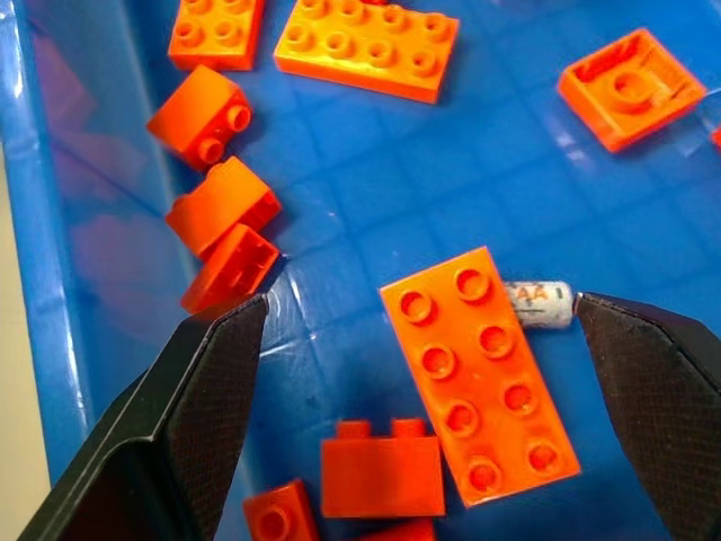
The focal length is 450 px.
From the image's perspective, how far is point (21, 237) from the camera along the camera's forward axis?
9.5 cm

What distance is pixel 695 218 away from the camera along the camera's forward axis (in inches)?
5.48

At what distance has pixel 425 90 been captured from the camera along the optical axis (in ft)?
0.501

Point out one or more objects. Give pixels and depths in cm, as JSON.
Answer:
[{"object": "long orange brick", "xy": [479, 373], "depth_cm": 11.6}]

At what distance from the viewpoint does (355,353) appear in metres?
0.136

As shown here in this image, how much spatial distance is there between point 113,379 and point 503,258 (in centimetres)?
11.1

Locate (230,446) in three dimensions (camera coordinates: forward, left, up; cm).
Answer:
(7.8, 2.2, -3.1)

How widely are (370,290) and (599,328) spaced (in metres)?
0.067

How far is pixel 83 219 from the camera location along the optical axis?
0.337 ft

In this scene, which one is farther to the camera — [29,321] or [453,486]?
[453,486]

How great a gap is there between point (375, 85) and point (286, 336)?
9.3cm

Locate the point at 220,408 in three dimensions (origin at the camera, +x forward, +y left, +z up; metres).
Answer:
(0.074, 0.023, -0.023)

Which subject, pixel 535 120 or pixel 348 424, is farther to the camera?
pixel 535 120

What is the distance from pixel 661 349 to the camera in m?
0.073

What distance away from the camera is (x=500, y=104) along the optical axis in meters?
0.155

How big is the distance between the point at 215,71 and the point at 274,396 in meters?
0.123

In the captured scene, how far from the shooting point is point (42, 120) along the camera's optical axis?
0.104m

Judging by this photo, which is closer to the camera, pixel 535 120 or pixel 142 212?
pixel 142 212
